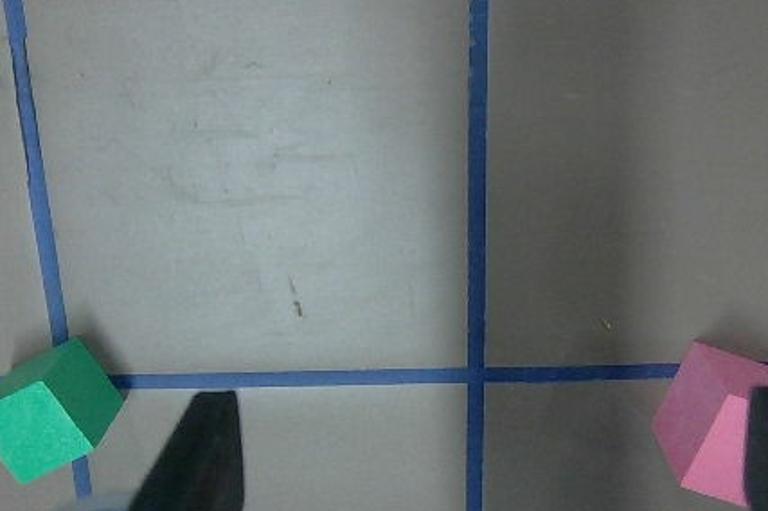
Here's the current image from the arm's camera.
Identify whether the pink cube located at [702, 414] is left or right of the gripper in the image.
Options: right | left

right

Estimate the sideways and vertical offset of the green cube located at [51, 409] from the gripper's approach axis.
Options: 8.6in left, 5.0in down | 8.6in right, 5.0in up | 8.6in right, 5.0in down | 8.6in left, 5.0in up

8.6in left, 5.0in down

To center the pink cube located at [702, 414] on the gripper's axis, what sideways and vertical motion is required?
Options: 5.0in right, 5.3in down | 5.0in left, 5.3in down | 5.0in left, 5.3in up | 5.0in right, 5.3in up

5.0in right, 5.3in down

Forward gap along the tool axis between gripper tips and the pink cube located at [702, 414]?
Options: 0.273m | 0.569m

0.273m

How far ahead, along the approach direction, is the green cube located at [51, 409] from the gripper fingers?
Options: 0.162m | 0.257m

0.257m

